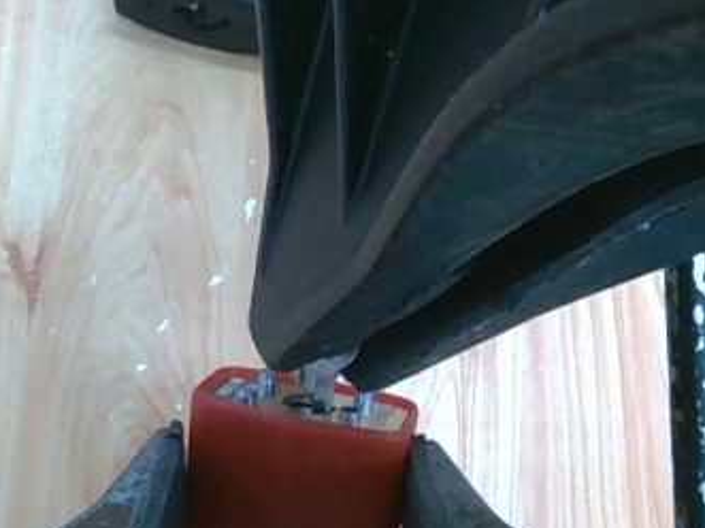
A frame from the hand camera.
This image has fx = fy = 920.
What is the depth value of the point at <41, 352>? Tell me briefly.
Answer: The point at <41, 352> sits about 10.4 inches away.
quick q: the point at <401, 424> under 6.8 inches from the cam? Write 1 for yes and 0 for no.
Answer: 1
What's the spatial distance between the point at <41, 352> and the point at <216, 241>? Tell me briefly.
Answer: Somewhere around 2.5 inches.
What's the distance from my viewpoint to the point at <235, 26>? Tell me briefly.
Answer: The point at <235, 26> sits about 11.5 inches away.
